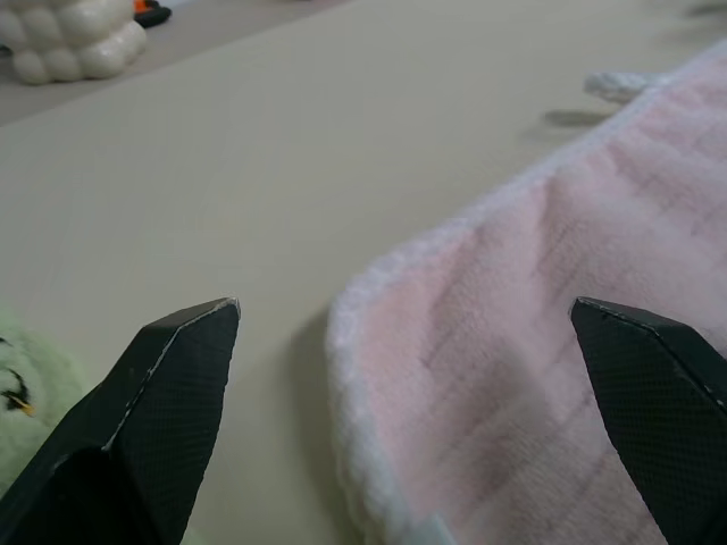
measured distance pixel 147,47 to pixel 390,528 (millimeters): 477
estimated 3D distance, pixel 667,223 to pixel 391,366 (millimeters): 114
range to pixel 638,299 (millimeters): 131
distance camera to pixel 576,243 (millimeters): 151
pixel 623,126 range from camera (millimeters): 205
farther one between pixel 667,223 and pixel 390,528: pixel 667,223
